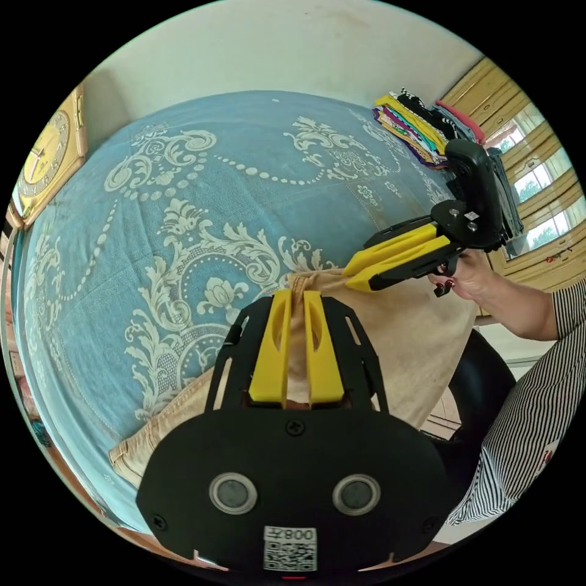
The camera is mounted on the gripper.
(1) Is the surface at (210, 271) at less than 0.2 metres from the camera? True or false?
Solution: false
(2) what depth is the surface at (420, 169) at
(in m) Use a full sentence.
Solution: Along the camera's viewing axis, the surface at (420, 169) is 0.779 metres out.
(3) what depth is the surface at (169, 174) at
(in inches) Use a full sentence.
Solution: The surface at (169, 174) is at a depth of 13.3 inches.
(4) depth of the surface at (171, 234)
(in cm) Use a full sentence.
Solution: From where the picture was taken, the surface at (171, 234) is about 31.9 centimetres away.
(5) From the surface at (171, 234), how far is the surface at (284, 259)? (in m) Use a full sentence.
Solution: The vector from the surface at (171, 234) to the surface at (284, 259) has a length of 0.278 metres.
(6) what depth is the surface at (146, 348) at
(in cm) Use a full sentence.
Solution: The surface at (146, 348) appears at a camera distance of 26.3 centimetres.
